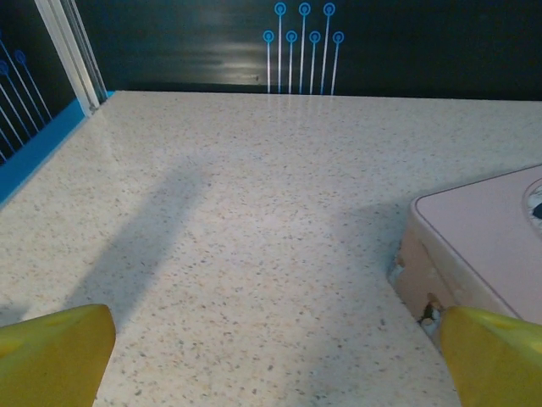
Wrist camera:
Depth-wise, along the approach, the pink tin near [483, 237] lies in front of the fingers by 4.5 inches.
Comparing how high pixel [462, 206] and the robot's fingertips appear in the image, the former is higher.
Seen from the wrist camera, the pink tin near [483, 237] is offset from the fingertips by 5.3 inches right.
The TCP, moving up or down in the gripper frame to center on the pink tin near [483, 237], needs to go 1.7 inches down.
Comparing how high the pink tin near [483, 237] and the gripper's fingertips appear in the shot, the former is higher.
